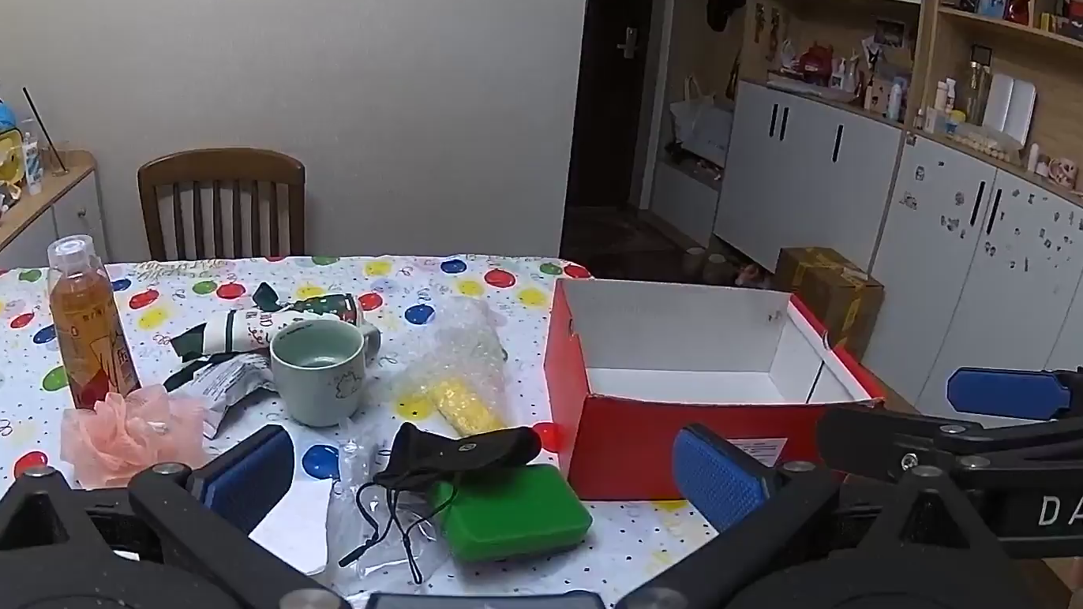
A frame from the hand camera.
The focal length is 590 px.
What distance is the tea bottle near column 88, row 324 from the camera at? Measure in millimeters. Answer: 426
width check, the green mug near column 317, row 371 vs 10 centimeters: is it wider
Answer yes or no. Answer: No
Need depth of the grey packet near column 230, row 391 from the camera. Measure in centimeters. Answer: 50.8
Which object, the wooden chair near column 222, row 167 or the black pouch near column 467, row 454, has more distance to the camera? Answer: wooden chair
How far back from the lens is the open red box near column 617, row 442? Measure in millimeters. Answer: 437
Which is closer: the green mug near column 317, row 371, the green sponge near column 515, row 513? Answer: green sponge
